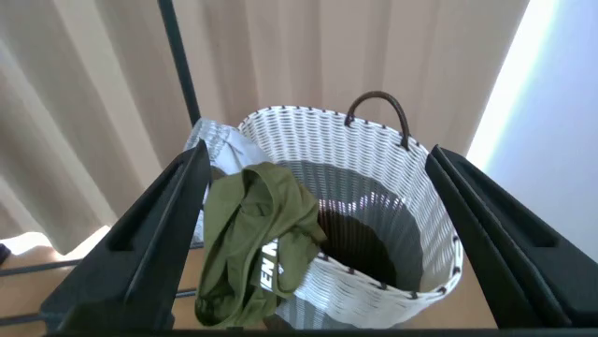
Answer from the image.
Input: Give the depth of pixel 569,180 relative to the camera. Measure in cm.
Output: About 69.9cm.
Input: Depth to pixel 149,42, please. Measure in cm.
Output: About 66.0cm.
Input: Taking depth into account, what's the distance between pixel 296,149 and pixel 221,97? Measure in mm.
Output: About 231mm.
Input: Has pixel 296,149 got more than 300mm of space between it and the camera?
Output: Yep.
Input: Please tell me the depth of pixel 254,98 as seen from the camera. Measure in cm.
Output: About 78.5cm.
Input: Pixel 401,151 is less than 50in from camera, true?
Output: Yep.
